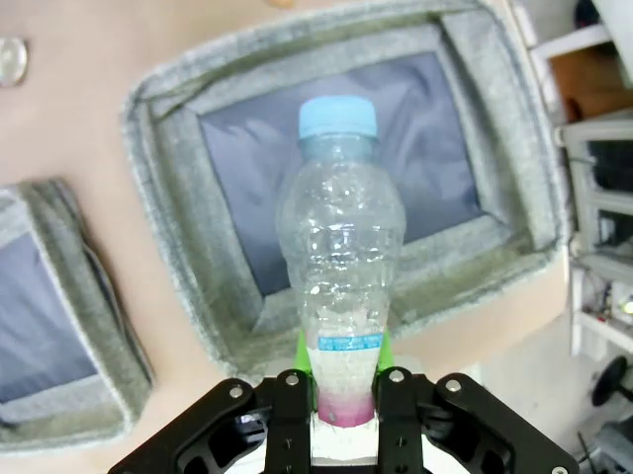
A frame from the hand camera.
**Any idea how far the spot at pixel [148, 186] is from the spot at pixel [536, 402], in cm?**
About 201.3 centimetres

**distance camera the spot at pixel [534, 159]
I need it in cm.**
About 24.1 centimetres

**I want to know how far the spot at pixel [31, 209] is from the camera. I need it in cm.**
About 20.1 centimetres

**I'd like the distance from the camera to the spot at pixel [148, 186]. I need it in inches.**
About 8.3 inches

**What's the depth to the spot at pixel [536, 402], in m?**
About 1.523 metres

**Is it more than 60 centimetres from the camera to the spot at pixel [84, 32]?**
No

